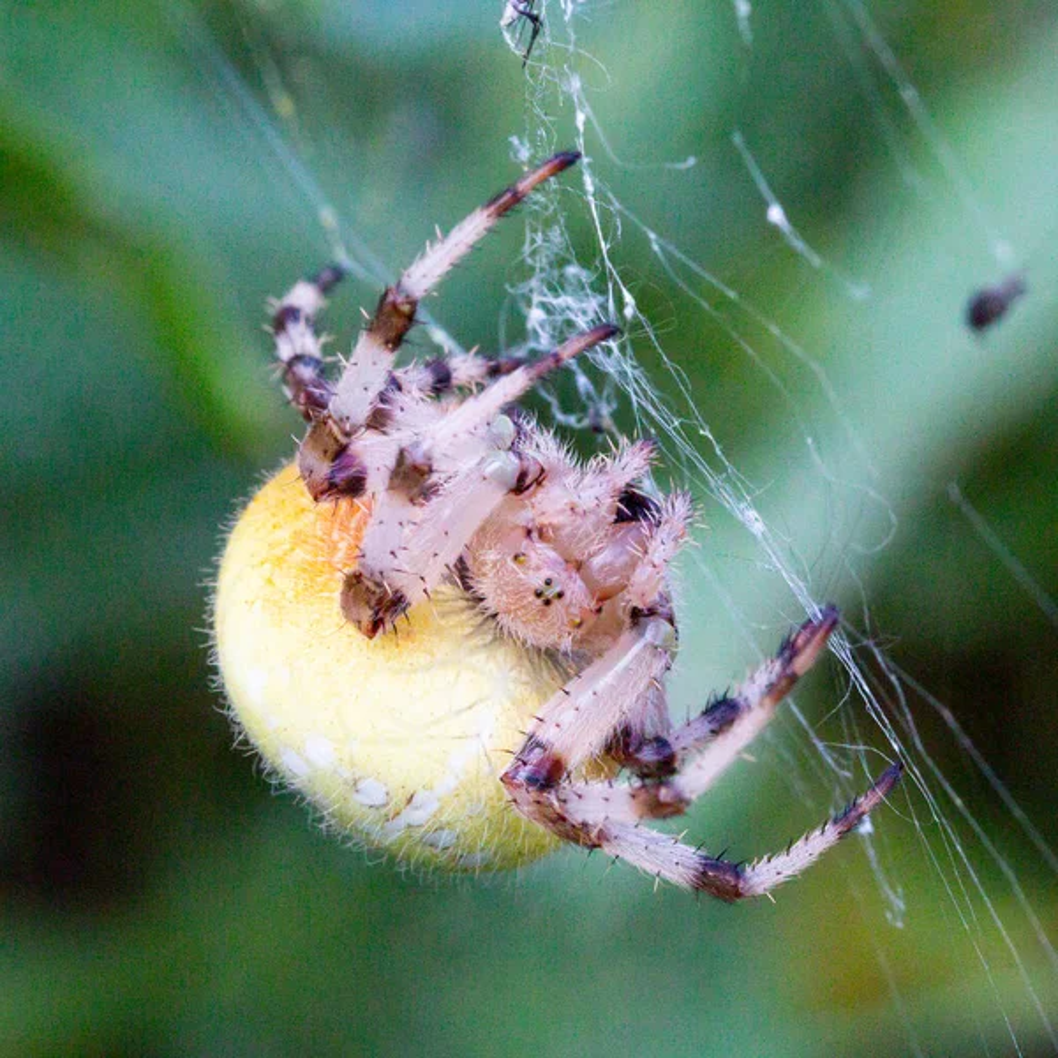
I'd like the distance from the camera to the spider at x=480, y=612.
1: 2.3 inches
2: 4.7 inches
1
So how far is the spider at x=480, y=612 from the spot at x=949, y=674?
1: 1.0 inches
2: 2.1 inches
1
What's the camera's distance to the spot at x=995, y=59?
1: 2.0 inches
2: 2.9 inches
2
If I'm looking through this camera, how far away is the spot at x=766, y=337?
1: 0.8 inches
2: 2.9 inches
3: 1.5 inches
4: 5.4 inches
2
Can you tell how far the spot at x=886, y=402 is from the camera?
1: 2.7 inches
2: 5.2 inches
1
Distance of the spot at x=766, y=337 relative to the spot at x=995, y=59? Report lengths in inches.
0.6 inches.
